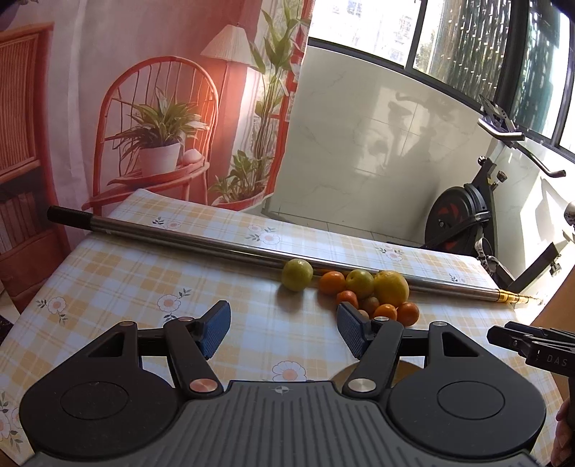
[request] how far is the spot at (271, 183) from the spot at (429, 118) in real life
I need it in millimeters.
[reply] roughly 977 millimeters
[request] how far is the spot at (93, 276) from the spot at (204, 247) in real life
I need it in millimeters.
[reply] roughly 182 millimeters
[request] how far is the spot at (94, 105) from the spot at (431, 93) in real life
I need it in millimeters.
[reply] roughly 1524 millimeters
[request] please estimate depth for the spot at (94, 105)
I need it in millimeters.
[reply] roughly 418 millimeters
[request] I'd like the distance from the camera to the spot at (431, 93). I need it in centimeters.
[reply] roughly 114.9 centimeters
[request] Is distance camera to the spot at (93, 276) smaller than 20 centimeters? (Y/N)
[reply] N
